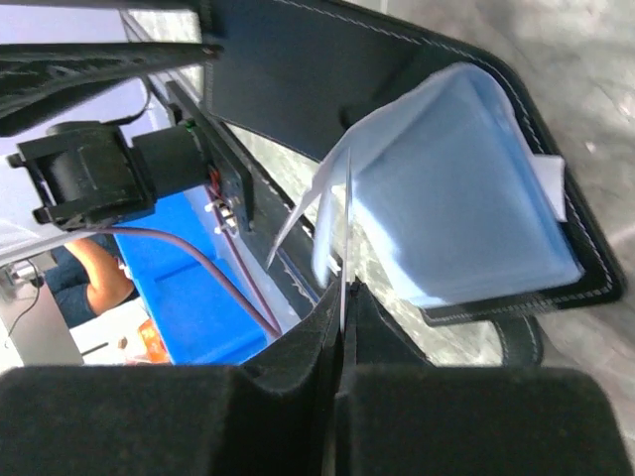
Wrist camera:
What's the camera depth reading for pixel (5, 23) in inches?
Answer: 21.7 inches
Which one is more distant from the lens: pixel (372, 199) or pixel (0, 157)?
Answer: pixel (0, 157)
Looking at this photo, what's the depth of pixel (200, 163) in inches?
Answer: 17.0 inches
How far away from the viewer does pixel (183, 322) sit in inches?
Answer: 21.9 inches
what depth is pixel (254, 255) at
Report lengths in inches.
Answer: 17.9 inches
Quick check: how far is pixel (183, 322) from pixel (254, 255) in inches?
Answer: 6.6 inches
